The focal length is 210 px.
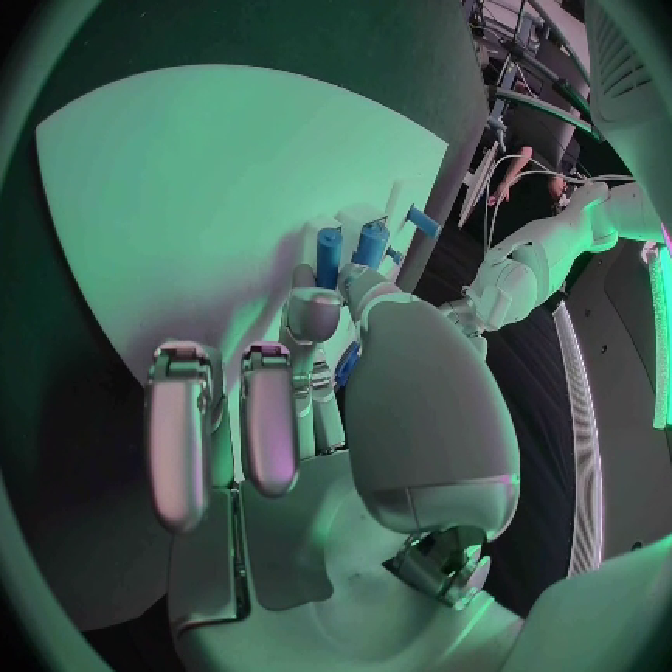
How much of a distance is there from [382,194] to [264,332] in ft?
0.457

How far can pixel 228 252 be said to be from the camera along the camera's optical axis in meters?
0.088

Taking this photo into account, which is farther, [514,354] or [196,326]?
[514,354]

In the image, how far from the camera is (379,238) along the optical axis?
0.468 ft

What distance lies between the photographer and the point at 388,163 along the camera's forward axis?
150 millimetres

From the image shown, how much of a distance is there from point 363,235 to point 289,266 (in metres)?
0.056

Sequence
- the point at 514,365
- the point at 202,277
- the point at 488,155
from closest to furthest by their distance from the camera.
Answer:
the point at 202,277, the point at 488,155, the point at 514,365

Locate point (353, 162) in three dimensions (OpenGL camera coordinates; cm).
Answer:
(1.1, 9.2, -12.0)

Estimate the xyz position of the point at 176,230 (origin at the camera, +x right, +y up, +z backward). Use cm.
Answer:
(-6.2, 3.2, -6.3)

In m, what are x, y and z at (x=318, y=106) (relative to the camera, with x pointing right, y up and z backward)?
(-0.010, 0.091, -0.079)

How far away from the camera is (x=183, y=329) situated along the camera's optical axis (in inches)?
3.40

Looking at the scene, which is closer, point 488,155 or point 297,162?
point 297,162

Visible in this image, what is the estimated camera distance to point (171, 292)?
73mm

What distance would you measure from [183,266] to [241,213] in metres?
0.031

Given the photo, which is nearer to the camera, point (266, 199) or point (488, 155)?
point (266, 199)

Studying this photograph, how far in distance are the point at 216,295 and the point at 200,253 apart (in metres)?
0.021

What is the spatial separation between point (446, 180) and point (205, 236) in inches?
17.50

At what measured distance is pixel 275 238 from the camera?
0.107 m

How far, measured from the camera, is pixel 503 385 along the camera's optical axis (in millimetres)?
1089

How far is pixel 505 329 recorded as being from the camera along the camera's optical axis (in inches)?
54.45

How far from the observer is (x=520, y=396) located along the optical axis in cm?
107.9

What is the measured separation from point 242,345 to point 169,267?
68 millimetres

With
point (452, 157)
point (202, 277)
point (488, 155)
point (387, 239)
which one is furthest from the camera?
point (488, 155)
